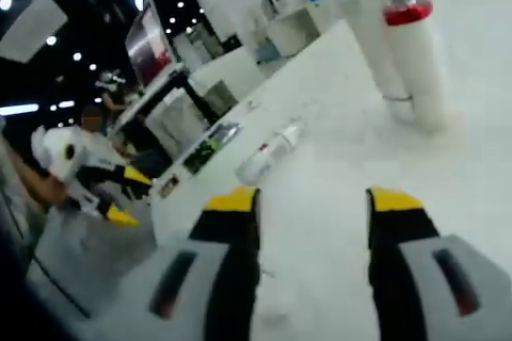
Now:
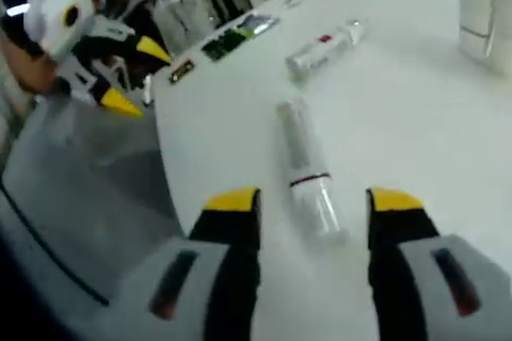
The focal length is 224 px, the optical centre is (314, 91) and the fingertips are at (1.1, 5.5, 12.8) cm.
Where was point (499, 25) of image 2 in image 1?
[412, 83]
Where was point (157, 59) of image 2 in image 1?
[141, 183]
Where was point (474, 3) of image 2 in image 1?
[382, 71]
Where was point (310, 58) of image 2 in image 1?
[254, 167]
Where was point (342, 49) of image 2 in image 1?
[281, 154]
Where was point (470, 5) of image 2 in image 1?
[381, 74]
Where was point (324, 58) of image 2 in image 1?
[266, 165]
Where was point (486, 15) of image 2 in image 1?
[398, 78]
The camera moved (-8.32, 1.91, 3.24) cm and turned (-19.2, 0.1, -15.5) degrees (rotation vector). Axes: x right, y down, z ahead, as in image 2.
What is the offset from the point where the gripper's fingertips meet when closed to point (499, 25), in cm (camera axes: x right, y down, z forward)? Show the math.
Same point in image 1: (412, 83)
Lens distortion: too large to triangulate
Estimated depth ≈ 15.5 cm
Right of the camera ≈ 18.2 cm
Down from the camera ≈ -6.5 cm
From the fingertips = (right, down, depth) − fingertips = (18.2, -6.5, 15.5) − (1.1, 5.5, 12.8) = (17.1, -12.0, 2.7) cm
Is that point where the fingertips would close? no
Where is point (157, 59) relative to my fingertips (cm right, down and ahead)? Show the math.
Same point in image 1: (141, 183)
Lens distortion: too large to triangulate
Estimated depth ≈ 21.2 cm
Right of the camera ≈ -18.2 cm
Down from the camera ≈ -3.7 cm
From the fingertips = (right, down, depth) − fingertips = (-18.2, -3.7, 21.2) − (1.1, 5.5, 12.8) = (-19.3, -9.2, 8.4) cm
Is that point where the fingertips would close? no
